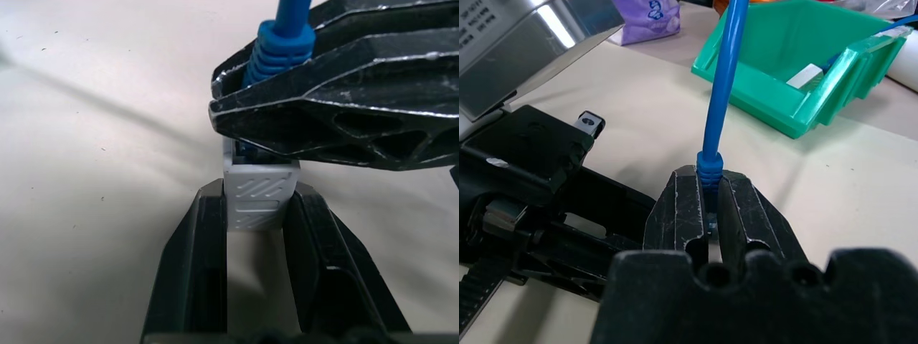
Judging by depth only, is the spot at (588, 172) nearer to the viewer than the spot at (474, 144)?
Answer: no
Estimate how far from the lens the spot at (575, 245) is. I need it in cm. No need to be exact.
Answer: Close to 10 cm.
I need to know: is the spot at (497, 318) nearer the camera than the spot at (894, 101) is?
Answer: yes
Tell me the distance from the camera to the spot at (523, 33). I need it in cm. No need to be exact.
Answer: The depth is 6 cm.
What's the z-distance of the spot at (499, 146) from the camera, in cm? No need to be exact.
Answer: Approximately 9 cm.
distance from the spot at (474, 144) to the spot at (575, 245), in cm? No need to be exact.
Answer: Around 5 cm.
